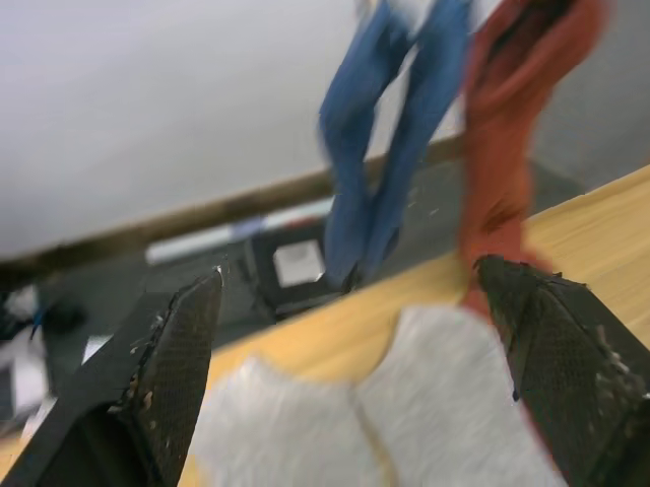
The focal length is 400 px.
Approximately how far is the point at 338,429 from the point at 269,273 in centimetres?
77.1

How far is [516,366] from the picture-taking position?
87 millimetres

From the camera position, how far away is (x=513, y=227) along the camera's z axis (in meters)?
0.246

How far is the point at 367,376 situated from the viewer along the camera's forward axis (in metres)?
0.231

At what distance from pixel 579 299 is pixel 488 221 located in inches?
6.93

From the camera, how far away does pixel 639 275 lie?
0.881ft

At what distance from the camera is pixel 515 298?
88 millimetres

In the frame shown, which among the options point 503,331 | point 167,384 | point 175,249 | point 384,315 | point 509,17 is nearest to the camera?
point 167,384

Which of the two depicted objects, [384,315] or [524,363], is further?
[384,315]

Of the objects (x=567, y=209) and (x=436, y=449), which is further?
(x=567, y=209)

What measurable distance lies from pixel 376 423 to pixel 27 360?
36.32 inches

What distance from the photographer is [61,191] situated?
33.04 inches

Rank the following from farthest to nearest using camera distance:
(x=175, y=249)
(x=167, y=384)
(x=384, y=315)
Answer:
(x=175, y=249)
(x=384, y=315)
(x=167, y=384)

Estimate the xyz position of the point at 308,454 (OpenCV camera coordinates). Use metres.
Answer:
(-0.006, 0.110, 0.204)

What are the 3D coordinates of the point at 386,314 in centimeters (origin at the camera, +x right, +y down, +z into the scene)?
(4.3, 4.7, 25.7)

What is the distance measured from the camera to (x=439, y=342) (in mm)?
240

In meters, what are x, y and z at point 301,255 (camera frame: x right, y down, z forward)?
(-0.048, 0.035, 1.004)

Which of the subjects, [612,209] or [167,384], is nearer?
[167,384]

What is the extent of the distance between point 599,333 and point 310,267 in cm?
92.0

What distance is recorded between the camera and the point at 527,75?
0.166 m

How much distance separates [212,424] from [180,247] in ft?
2.845

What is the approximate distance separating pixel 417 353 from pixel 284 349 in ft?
0.263

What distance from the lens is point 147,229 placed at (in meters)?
1.014
